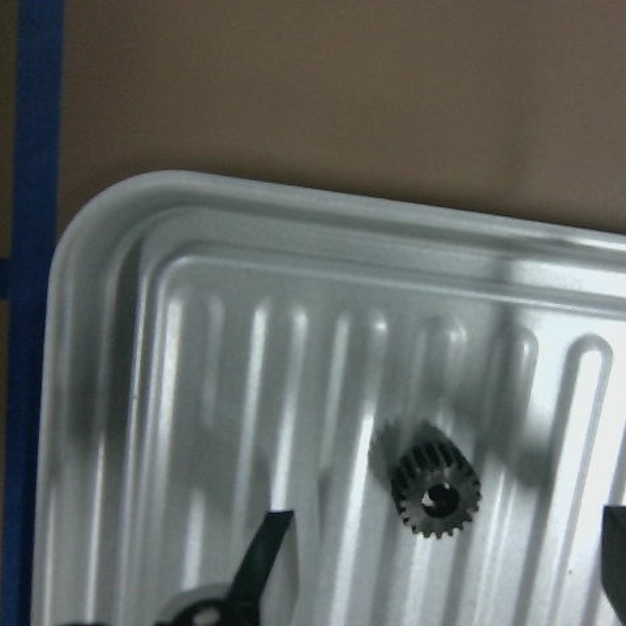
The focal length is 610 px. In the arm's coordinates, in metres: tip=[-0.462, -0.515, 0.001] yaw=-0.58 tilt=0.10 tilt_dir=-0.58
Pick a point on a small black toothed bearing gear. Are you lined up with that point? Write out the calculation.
Small black toothed bearing gear: at (434, 485)
Spot straight below the gripper: (446, 531)
Gap right in the picture ≈ -0.003 m
Gap up in the picture ≈ 0.014 m
Picture right, in the arm's axes = (cos(yaw), sin(yaw)) = (cos(-0.58), sin(-0.58)) = (0.836, -0.548)
Picture up, in the arm's axes = (-sin(yaw), cos(yaw)) = (0.548, 0.836)
Move = gap right × picture right + gap up × picture up = -0.003 × (0.836, -0.548) + 0.014 × (0.548, 0.836) = (0.005, 0.013) m
Goal = tip + move = (-0.462, -0.515) + (0.005, 0.013) = (-0.457, -0.502) m
Distance to move = √(0.005² + 0.013²) = 0.014 m
Lined up (within 0.02 m)? 0.014 < 0.02, so yes
